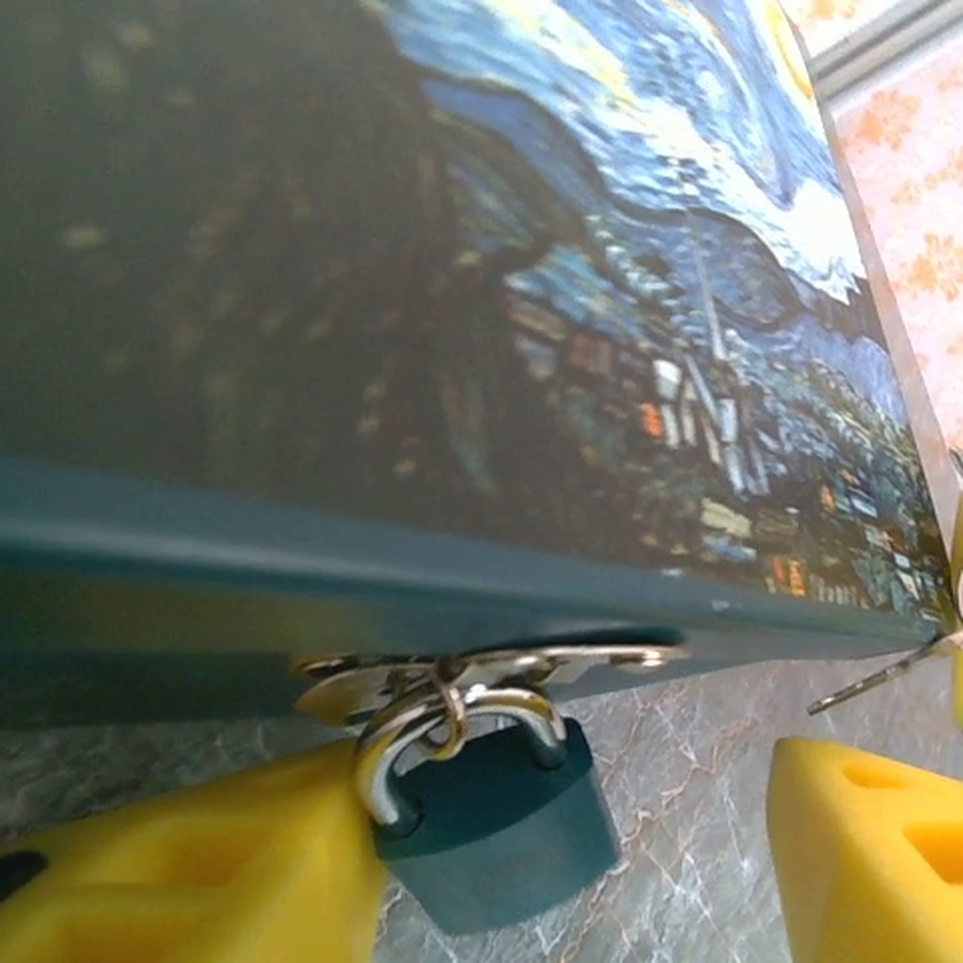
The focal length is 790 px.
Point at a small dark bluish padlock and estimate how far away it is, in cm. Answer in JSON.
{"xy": [512, 823], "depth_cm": 8.0}
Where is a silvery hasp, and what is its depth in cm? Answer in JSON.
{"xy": [482, 673], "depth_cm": 7.2}
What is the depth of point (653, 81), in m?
0.085
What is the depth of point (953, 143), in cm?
64.0
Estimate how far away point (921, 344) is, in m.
0.643
